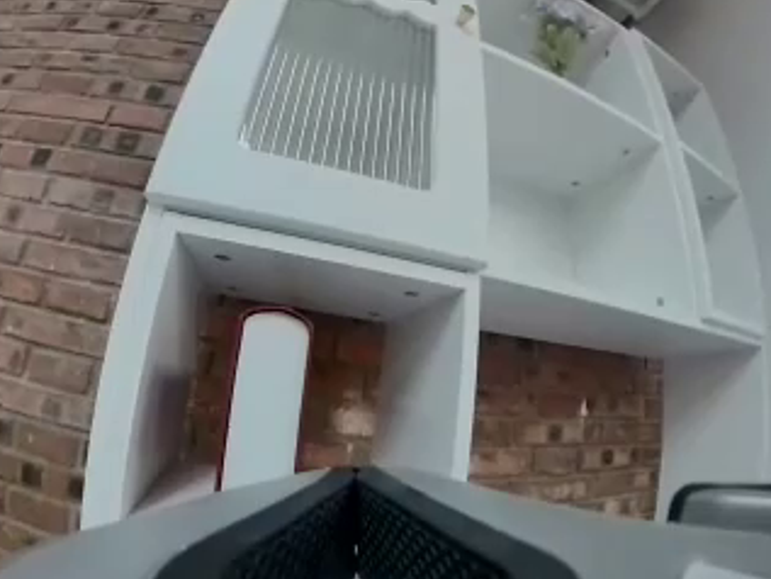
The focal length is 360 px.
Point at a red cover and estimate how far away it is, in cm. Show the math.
Location: (261, 397)
Edge pixels: (229, 396), (299, 405)
Apparent size = sqrt((299 - 229)^2 + (405 - 396)^2) = 71 px
Physical size ≈ 4.7 cm
Depth = focal length * physical size / apparent size = 360 * 4.7 / 71 = 23.8 cm
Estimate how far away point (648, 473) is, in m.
0.70
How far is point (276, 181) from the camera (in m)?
0.29
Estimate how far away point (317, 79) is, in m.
0.34
